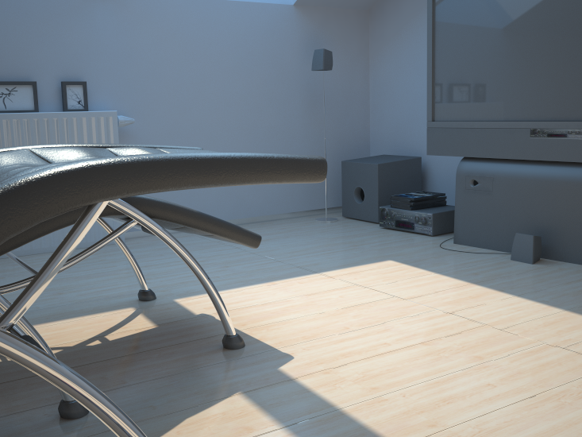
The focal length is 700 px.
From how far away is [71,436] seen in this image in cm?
175

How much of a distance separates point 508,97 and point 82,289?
2.35 metres

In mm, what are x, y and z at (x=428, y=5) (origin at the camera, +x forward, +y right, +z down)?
(4016, 788, -1218)

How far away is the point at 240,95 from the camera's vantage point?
4771 millimetres

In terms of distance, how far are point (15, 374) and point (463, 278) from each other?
1945 millimetres

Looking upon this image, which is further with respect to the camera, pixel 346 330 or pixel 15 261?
pixel 346 330

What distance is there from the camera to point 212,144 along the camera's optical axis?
470cm

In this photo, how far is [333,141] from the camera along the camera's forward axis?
17.2 ft

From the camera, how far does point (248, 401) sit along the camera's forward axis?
192cm

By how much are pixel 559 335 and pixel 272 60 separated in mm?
3080

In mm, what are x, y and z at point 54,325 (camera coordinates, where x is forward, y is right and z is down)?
(2668, -892, 402)

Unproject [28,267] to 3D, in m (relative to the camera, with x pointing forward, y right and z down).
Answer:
(2.16, -0.80, 0.15)

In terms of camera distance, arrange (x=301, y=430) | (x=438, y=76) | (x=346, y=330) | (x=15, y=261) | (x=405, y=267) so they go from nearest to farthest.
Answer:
(x=301, y=430), (x=15, y=261), (x=346, y=330), (x=405, y=267), (x=438, y=76)

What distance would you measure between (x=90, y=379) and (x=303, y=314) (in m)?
0.89

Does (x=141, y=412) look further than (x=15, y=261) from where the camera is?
No

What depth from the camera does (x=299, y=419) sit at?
1803 millimetres

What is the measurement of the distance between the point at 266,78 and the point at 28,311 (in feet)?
8.45

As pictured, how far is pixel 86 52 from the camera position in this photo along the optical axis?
13.7 ft

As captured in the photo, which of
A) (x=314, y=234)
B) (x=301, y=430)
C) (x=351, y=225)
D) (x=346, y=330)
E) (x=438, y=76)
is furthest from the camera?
(x=351, y=225)

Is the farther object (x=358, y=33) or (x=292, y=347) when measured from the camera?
(x=358, y=33)

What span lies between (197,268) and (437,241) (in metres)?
2.16

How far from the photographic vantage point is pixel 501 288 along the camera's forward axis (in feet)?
9.94

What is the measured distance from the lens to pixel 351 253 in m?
3.84
